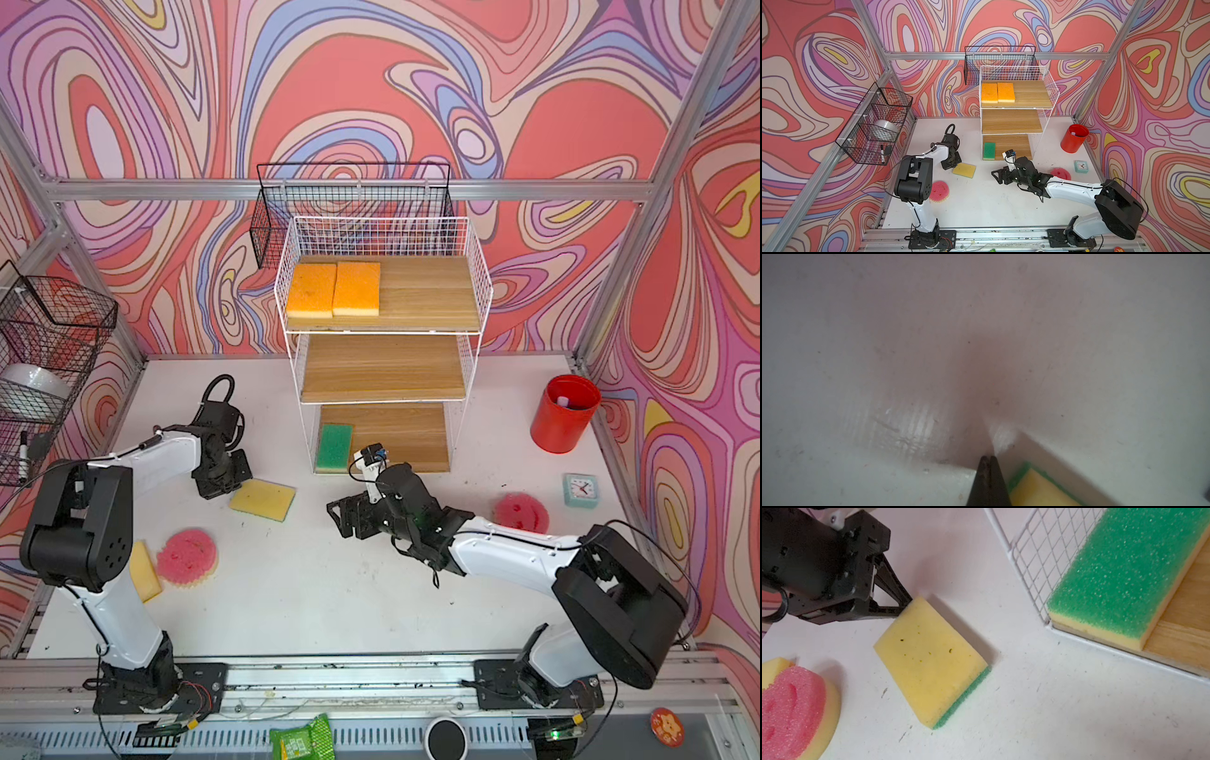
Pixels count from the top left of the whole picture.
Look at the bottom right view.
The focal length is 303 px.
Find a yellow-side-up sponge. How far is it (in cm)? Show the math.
Location: (932, 655)
Edges: (900, 690), (957, 632)
Size in pixels = √((957 − 900)² + (690 − 632)²) = 81 px
True size ≈ 7.1 cm
Depth = focal length × true size / size in pixels = 303 × 7.1 / 81 = 26.6 cm
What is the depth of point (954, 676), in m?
0.250
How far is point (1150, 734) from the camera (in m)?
0.184
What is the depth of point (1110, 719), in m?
0.198
